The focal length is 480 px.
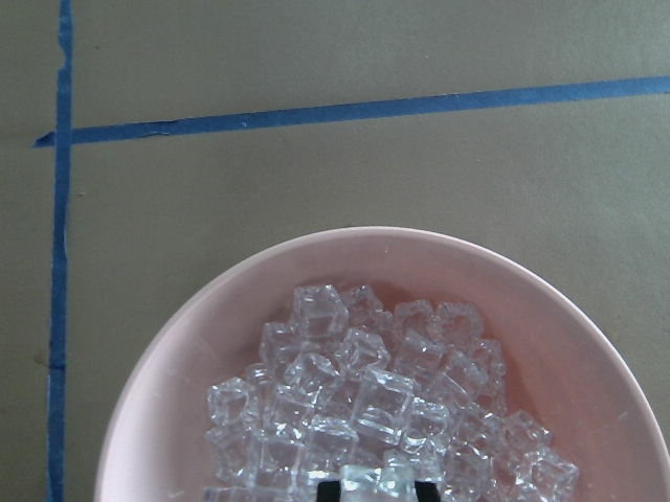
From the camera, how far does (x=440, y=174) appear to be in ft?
0.93

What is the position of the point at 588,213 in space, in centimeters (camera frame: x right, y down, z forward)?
(14.4, -2.0, 27.6)

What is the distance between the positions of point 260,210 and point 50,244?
0.13 meters

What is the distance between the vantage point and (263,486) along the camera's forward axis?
0.732 feet

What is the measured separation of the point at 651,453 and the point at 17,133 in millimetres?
370

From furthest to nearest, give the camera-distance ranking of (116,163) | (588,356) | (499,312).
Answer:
(116,163) > (499,312) > (588,356)

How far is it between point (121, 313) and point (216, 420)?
0.10 metres

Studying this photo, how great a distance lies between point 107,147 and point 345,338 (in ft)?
0.64

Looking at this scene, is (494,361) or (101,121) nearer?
(494,361)

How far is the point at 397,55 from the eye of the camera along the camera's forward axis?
0.971 feet

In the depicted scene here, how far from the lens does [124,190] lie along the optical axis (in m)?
0.30

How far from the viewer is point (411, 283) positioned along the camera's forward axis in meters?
0.23

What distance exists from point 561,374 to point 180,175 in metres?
0.23

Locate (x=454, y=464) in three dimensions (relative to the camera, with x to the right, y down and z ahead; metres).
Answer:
(0.054, 0.099, 0.222)

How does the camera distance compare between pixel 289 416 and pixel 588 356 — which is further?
pixel 289 416

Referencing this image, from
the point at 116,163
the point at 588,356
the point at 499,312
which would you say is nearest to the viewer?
the point at 588,356

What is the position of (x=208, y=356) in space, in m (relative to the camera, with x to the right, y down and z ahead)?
(-0.057, 0.048, 0.217)

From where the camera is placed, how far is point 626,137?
11.04 inches

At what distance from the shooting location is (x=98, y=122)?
0.992 ft

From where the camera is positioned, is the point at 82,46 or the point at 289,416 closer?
the point at 289,416

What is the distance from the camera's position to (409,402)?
22.4 centimetres

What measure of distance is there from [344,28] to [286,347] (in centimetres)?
19.9

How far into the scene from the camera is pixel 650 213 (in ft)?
0.90
